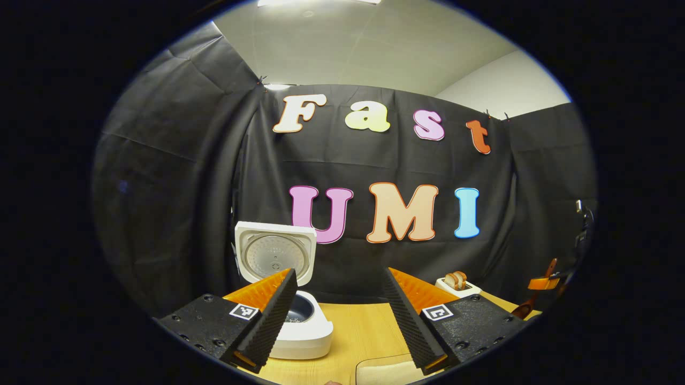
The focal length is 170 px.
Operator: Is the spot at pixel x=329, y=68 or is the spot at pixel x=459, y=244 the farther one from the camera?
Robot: spot at pixel x=329, y=68
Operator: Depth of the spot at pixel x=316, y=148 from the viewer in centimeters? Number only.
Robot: 79.8
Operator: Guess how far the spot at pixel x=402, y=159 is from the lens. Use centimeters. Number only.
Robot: 73.6
